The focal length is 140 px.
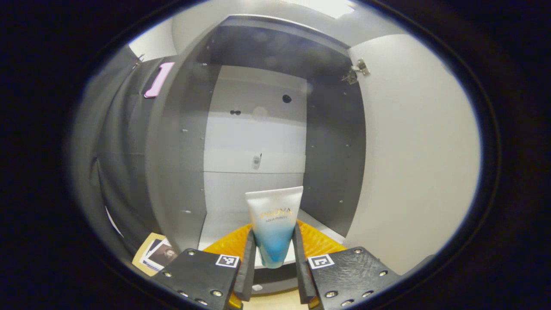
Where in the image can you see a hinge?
(353, 71)

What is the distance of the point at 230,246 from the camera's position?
0.083 meters

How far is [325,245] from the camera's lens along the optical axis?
0.274ft

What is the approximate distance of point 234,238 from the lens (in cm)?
9.5

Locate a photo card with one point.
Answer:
(156, 255)

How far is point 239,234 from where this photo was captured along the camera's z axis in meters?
0.105

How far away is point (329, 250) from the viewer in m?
0.076

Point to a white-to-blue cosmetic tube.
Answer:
[274, 215]

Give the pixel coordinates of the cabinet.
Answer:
(254, 142)

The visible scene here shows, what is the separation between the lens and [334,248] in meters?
0.078

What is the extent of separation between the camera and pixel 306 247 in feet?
0.274
